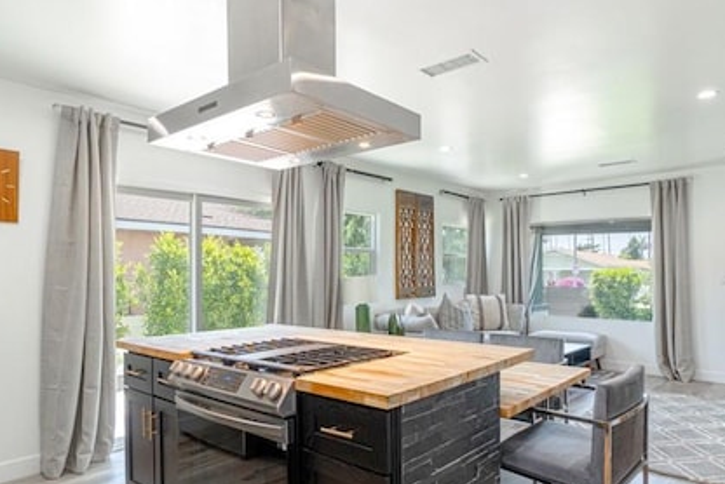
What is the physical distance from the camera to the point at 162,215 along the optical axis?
4.10 m

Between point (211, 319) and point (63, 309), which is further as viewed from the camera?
point (211, 319)

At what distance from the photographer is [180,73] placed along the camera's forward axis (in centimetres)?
320

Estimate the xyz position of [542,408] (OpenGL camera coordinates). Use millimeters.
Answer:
(890, -820, -2310)

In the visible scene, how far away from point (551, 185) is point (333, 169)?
3348 millimetres

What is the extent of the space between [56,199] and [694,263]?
20.6ft

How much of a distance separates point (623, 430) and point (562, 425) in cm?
47

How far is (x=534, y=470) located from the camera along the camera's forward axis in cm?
203

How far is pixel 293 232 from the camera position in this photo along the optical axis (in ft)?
15.0

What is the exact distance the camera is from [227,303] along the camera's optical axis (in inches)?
173

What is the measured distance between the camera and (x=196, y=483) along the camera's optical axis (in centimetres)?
206

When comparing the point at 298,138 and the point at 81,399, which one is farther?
the point at 81,399

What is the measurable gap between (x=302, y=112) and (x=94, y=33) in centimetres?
154

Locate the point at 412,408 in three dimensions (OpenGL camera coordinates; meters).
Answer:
(0.16, -0.52, -1.50)

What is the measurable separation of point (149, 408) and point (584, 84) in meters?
3.20

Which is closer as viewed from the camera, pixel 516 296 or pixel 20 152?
pixel 20 152

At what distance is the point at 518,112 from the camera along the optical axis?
377 cm

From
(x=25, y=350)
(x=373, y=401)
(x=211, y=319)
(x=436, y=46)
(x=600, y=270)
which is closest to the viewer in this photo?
(x=373, y=401)

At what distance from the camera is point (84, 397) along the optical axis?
3.36 meters

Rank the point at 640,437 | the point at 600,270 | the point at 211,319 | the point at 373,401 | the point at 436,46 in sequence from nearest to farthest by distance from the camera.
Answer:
the point at 373,401, the point at 640,437, the point at 436,46, the point at 211,319, the point at 600,270

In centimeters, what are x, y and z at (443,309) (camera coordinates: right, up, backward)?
(103, -85, -609)

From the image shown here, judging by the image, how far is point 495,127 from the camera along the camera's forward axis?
13.7 feet

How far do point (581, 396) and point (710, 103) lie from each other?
2.79 metres
